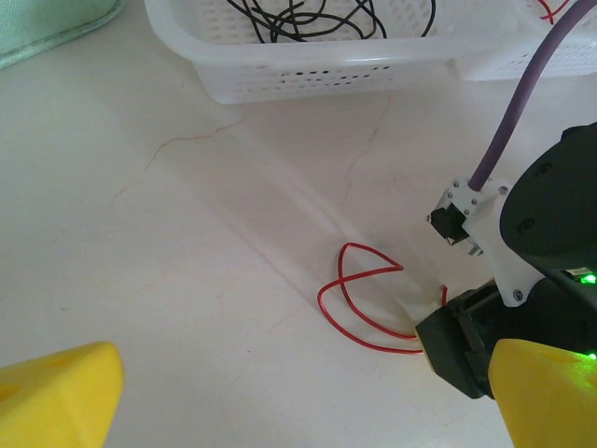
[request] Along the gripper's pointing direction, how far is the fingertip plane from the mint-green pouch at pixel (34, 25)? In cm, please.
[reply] 22.6 cm
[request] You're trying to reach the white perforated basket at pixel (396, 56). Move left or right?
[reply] right
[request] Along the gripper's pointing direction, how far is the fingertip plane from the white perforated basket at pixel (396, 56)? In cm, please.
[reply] 19.4 cm
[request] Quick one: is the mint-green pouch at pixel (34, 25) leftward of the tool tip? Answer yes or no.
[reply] yes
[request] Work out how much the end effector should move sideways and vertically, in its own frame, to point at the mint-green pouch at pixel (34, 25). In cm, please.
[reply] left: 19.4 cm; up: 8.7 cm
